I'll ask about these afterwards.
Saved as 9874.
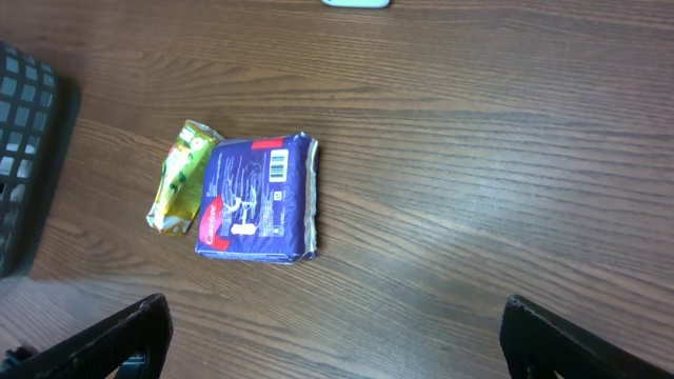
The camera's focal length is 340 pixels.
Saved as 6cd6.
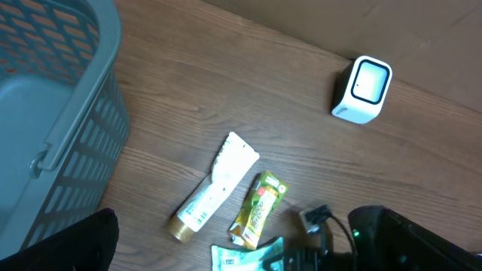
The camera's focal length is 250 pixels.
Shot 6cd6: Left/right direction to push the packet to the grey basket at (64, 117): left.
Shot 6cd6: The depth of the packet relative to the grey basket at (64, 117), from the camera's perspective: farther.
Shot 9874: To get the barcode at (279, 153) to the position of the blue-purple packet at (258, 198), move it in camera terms 0.021 m left, 0.044 m down and 0.001 m back.
